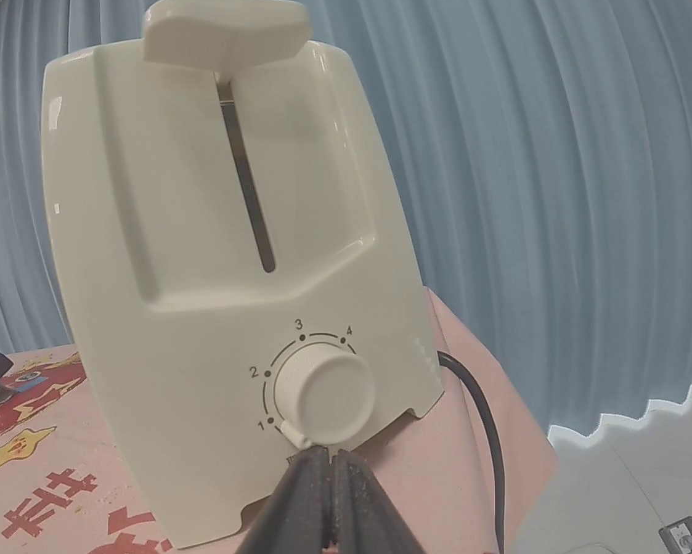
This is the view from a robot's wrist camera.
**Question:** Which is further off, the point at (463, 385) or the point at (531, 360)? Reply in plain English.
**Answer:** the point at (531, 360)

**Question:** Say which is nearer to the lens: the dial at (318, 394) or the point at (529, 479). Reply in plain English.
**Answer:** The dial at (318, 394).

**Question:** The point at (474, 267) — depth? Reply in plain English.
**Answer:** Its depth is about 85.0cm.

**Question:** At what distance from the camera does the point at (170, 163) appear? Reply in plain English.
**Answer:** Close to 8.1cm.

